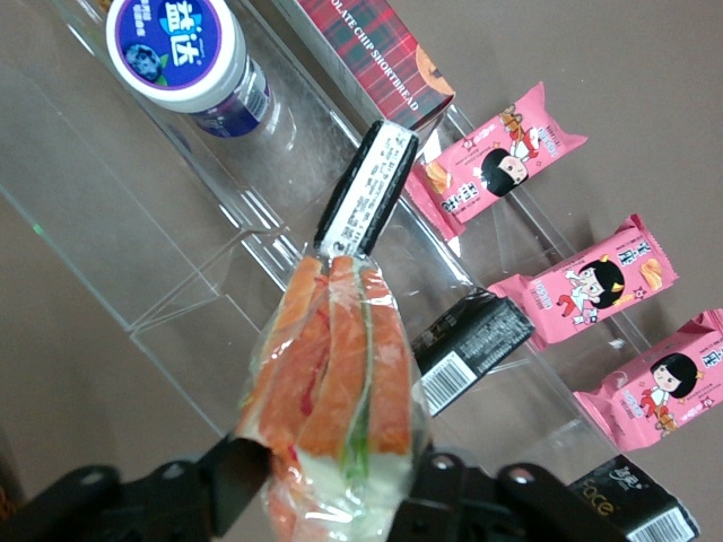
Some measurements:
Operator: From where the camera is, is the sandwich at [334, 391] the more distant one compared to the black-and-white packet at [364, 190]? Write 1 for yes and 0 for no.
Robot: 0
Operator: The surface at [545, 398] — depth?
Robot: Approximately 0.370 m
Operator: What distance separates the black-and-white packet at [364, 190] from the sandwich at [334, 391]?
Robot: Approximately 0.112 m
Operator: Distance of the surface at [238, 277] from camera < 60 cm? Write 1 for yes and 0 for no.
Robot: 1
